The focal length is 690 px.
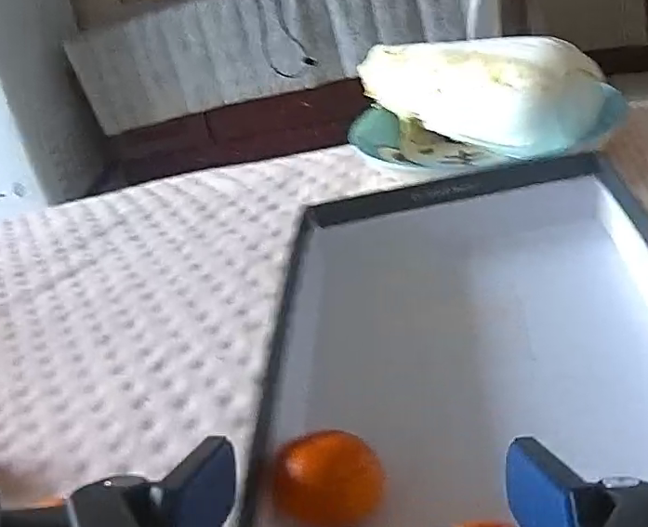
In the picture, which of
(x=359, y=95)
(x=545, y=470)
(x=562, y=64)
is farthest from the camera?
(x=359, y=95)

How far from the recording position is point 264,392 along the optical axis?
0.26m

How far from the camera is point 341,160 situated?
560mm

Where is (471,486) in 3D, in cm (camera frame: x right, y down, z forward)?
(5.4, 8.3, 24.3)

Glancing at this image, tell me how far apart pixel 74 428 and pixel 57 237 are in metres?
0.28

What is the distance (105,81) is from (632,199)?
1.85 meters

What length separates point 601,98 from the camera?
449 mm

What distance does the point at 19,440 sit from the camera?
0.34 metres

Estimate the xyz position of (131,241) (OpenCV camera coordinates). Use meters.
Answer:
(-0.153, -0.018, 0.533)

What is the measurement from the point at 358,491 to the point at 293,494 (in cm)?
2.2

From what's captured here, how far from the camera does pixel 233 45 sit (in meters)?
1.80

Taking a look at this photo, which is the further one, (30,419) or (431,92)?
(431,92)

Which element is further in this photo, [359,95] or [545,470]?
[359,95]

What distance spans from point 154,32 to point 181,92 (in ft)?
0.64

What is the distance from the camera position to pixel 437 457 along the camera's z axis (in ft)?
0.85

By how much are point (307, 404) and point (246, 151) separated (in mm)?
1709

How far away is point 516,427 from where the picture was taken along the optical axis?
26.2 centimetres

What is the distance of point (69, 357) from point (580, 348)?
0.29 metres

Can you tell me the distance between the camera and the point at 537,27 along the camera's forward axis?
2.02 m

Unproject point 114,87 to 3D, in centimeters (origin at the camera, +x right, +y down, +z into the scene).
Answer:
(-61.7, -51.5, 191.5)

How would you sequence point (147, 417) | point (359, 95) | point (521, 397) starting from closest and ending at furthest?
point (521, 397), point (147, 417), point (359, 95)

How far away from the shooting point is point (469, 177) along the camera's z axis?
0.38 metres

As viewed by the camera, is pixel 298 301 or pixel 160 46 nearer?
pixel 298 301
